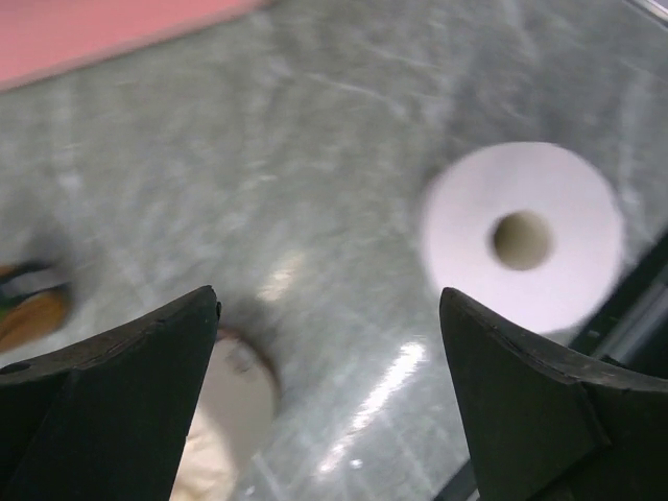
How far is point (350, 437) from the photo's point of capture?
1.196ft

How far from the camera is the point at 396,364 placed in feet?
1.153

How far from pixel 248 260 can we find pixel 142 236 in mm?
101

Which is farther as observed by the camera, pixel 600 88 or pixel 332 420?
pixel 332 420

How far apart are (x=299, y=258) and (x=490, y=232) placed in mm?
171

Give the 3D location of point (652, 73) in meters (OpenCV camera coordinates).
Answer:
(0.231, -0.130, 0.302)

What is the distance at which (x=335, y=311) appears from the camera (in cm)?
35.3

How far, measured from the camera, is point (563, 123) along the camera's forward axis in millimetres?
313

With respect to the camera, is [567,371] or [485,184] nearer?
[567,371]

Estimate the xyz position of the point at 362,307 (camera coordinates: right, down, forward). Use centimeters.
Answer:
(1.8, 5.0, 34.9)

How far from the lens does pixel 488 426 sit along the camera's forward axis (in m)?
0.101

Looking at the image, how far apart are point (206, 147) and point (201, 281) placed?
0.383ft

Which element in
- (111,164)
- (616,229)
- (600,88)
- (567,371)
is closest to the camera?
(567,371)

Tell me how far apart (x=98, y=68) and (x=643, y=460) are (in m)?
0.433

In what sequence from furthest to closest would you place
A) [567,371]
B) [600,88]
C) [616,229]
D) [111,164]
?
[111,164] > [600,88] > [616,229] > [567,371]

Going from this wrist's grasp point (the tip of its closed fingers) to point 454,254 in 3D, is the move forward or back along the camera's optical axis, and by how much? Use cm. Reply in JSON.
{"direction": "forward", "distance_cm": 8.5}

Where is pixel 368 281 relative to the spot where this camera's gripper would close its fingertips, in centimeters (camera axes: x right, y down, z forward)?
(2.8, 0.9, 19.7)

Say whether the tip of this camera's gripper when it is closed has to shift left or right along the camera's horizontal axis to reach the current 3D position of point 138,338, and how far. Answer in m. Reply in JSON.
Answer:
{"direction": "left", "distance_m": 0.042}

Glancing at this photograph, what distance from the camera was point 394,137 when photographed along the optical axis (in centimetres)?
33.0

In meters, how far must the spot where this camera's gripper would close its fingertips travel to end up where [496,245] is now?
0.126

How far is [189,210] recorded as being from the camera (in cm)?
35.8

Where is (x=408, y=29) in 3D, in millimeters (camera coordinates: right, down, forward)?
(52, -171, 319)

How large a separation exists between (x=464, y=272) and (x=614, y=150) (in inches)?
7.13

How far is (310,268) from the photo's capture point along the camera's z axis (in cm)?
35.1

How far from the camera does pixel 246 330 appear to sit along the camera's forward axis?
1.196 ft

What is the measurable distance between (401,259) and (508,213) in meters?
0.124

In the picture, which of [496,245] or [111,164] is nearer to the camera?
[496,245]
